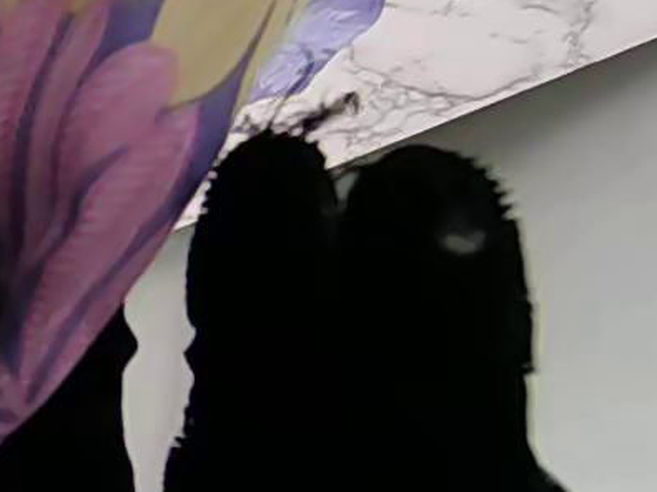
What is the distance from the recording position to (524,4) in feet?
1.49

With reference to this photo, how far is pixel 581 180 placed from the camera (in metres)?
0.55

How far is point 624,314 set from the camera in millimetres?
534

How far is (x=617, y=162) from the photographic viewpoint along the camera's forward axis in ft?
1.79

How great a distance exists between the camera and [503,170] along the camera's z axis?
0.57 meters

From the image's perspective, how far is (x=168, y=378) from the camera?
0.64 m

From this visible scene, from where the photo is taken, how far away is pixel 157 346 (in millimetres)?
651

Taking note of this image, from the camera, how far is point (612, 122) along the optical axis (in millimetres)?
551
